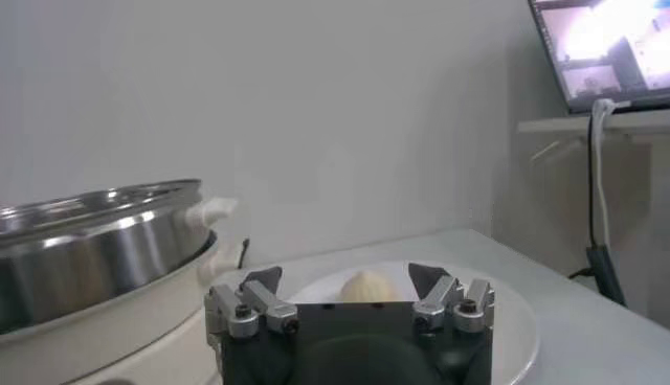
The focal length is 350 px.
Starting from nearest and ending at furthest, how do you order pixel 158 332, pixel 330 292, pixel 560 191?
pixel 158 332
pixel 330 292
pixel 560 191

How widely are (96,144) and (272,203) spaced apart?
1.114ft

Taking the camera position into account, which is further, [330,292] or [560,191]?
[560,191]

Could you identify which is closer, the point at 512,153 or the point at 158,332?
the point at 158,332

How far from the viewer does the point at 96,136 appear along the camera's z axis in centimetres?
62.8

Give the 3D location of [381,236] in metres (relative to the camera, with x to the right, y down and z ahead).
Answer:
(0.097, 0.085, 0.767)

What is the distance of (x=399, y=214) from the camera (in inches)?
30.34

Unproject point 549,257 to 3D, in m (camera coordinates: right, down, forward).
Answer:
(0.539, 0.151, 0.873)

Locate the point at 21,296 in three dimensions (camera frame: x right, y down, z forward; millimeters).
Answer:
(-227, 70, 245)

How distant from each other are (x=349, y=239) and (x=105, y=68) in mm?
560

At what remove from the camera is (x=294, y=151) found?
69.9cm

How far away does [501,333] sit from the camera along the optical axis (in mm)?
387

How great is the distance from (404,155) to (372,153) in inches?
2.91

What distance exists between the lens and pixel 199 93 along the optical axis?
2.104 feet

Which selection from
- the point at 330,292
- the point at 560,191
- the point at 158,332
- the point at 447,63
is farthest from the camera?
the point at 560,191

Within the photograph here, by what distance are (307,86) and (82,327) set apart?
1.780 feet

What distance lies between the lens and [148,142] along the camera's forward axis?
0.645 meters

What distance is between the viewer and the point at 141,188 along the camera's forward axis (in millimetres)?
493

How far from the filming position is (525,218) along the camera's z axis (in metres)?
0.838

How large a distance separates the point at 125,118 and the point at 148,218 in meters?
0.426

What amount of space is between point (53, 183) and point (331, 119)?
53.9 centimetres

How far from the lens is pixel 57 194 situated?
64.4 centimetres
